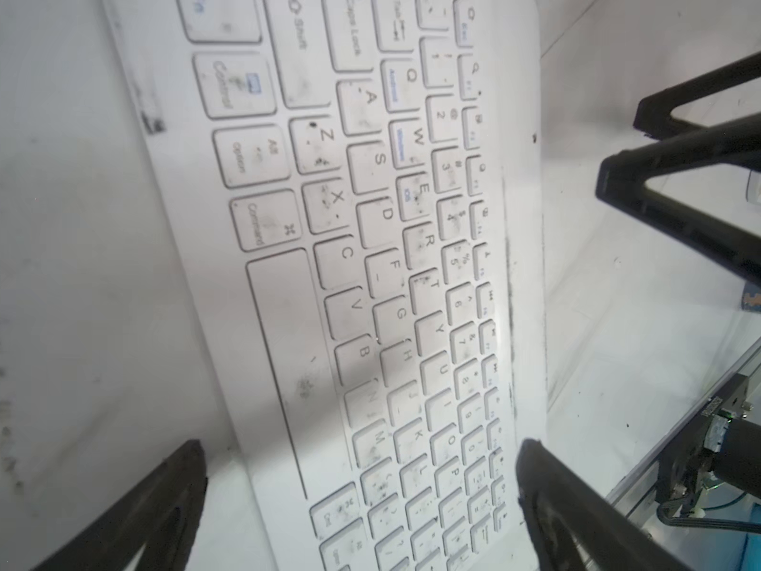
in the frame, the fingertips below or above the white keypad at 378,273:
below
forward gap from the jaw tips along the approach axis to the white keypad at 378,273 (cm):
4
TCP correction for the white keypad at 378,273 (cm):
1 to the right, 4 up
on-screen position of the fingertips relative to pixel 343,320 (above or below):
below
